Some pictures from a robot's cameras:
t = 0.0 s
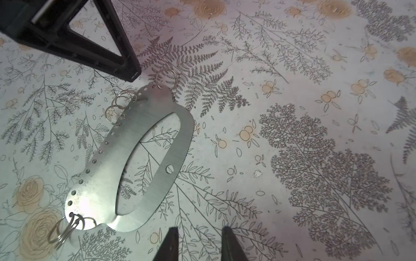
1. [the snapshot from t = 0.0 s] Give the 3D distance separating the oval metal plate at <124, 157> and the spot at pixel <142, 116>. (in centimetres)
Around 4.6 cm
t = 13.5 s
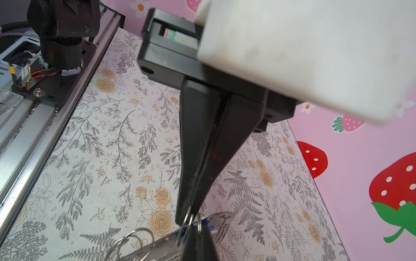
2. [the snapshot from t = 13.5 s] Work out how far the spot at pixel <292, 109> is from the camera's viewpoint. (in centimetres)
Around 12.2 cm
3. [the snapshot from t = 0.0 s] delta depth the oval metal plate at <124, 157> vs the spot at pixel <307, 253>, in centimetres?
Around 3.6 cm
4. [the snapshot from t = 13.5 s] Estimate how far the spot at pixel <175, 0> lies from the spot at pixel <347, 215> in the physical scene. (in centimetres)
Around 81.1 cm
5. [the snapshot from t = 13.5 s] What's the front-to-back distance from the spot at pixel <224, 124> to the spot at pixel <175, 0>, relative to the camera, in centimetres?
Around 47.7 cm
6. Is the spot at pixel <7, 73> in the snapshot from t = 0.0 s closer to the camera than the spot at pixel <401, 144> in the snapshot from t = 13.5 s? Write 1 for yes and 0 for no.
1
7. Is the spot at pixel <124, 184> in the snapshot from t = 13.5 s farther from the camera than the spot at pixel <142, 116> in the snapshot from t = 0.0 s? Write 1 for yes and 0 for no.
1
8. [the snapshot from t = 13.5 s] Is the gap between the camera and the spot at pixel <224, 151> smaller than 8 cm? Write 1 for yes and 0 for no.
0
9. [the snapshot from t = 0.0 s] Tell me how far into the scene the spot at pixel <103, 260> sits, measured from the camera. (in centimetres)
Around 13.9 cm
